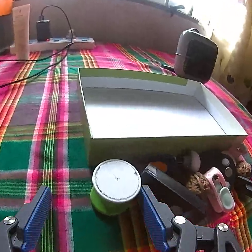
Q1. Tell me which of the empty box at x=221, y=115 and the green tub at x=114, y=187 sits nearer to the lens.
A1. The green tub

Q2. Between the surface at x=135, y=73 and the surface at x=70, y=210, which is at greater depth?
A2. The surface at x=135, y=73

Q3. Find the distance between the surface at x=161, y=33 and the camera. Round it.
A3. 0.63 meters

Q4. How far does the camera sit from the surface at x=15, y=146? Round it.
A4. 0.13 meters

